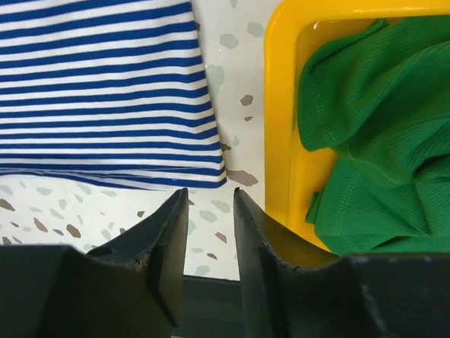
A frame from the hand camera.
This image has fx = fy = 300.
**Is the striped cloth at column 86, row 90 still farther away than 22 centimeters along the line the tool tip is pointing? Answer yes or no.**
no

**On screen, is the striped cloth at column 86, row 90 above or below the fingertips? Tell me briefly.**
The striped cloth at column 86, row 90 appears above the fingertips in the frame.

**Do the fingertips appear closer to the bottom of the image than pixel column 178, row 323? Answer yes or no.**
No.

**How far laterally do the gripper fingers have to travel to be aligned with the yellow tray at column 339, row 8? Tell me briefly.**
Something like 4.3 centimeters to the right.

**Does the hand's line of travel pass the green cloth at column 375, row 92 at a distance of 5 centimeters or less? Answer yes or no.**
no

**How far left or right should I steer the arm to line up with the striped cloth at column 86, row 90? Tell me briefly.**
About 8.8 centimeters to the left, I think.

